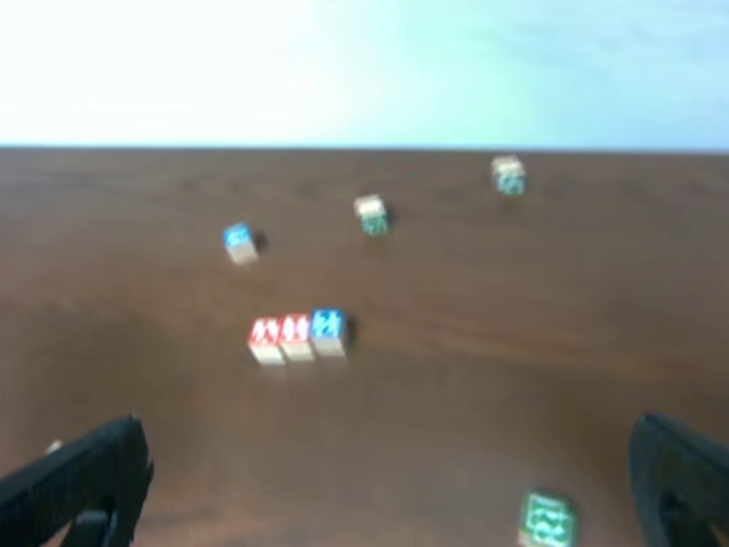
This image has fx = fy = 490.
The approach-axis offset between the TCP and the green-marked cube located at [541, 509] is 17.2 cm.
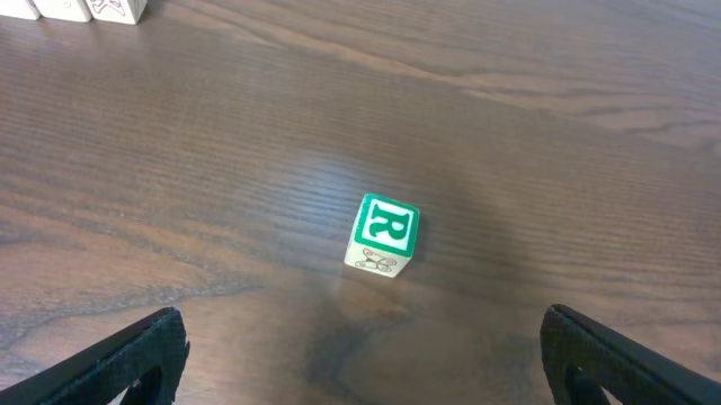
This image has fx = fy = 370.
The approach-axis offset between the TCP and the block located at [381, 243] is 8.1 cm.
